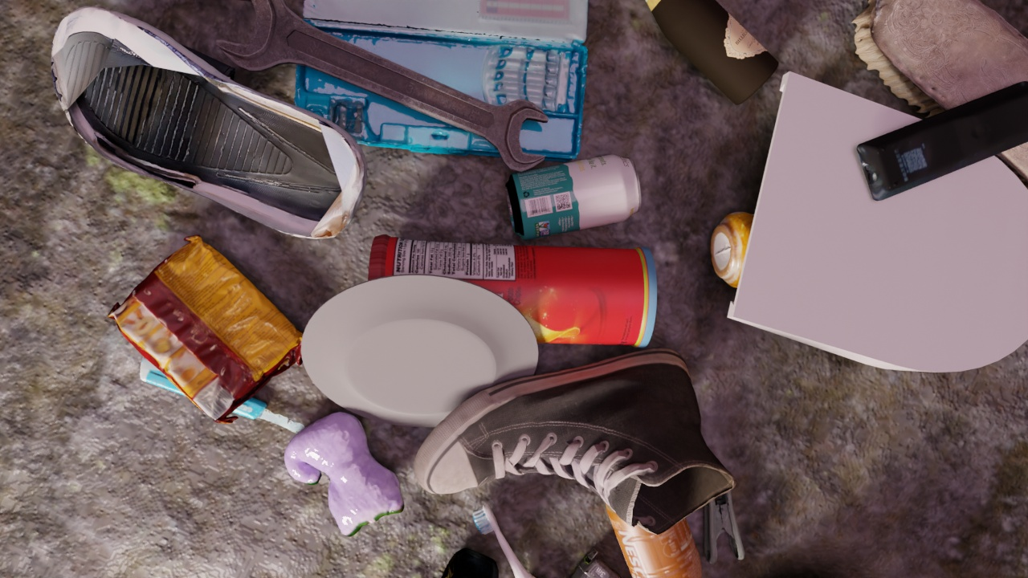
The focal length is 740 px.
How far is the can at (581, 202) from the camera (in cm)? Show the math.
Edge pixels: (509, 207), (639, 181)
Actual span across the line of sight ≈ 10.6 cm
Span in pixels = √((639 - 509)² + (207 - 181)²) = 133 px
Depth = focal length · actual span / span in pixels = 740 · 10.6 / 133 = 59.0 cm
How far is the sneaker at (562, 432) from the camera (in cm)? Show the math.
Edge pixels: (416, 481), (700, 418)
Actual span across the line of sight ≈ 22.3 cm
Span in pixels = √((700 - 416)² + (481 - 418)²) = 291 px
Depth = focal length · actual span / span in pixels = 740 · 22.3 / 291 = 56.7 cm
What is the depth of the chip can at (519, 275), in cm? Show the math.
Edge pixels: (367, 277), (657, 291)
Actual span across the line of sight ≈ 22.9 cm
Span in pixels = √((657 - 367)² + (291 - 277)²) = 290 px
Depth = focal length · actual span / span in pixels = 740 · 22.9 / 290 = 58.4 cm
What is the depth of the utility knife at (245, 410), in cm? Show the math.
Edge pixels: (139, 369), (304, 426)
Actual span across the line of sight ≈ 14.4 cm
Span in pixels = √((304 - 139)² + (426 - 369)²) = 175 px
Depth = focal length · actual span / span in pixels = 740 · 14.4 / 175 = 60.9 cm
